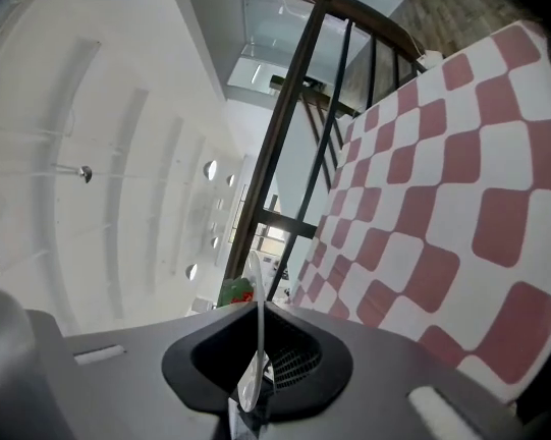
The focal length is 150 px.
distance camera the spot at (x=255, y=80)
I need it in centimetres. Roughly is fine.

270 centimetres

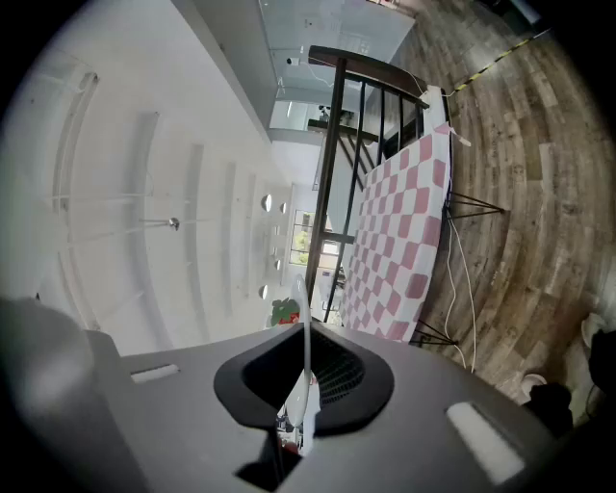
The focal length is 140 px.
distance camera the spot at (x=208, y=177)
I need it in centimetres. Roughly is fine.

274 centimetres

